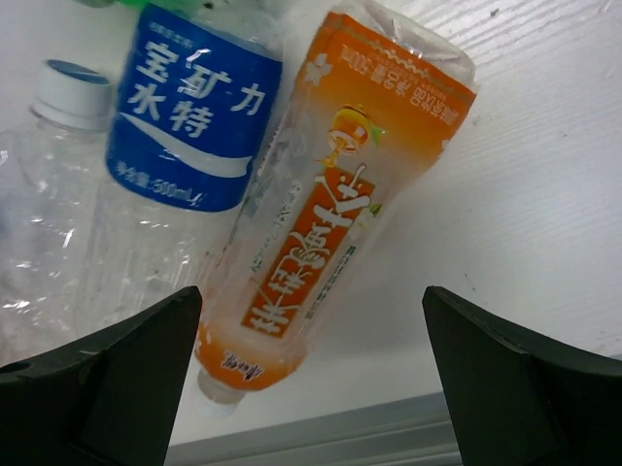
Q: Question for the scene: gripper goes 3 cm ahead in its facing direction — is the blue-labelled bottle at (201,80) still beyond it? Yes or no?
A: yes
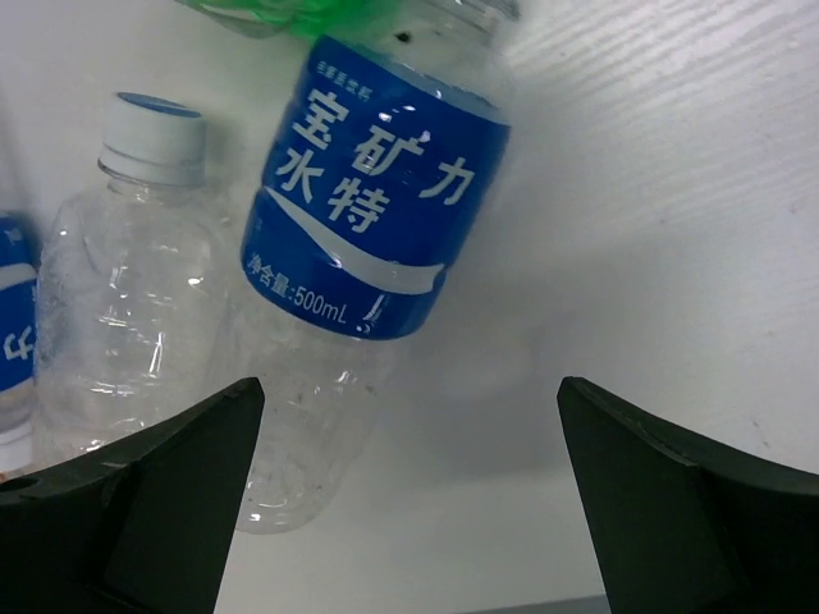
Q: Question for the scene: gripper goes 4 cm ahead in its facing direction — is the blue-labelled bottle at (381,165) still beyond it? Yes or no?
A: no
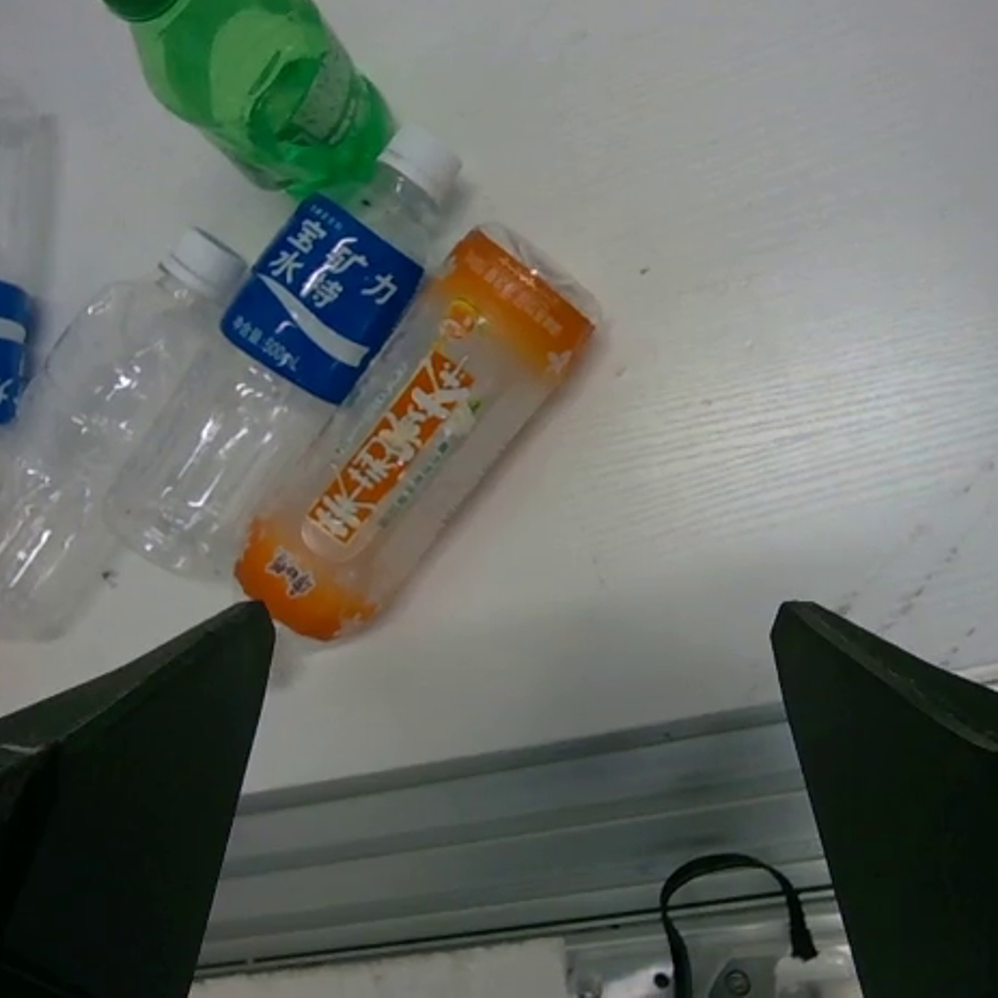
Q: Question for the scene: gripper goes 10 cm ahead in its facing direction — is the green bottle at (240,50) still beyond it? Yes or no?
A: yes
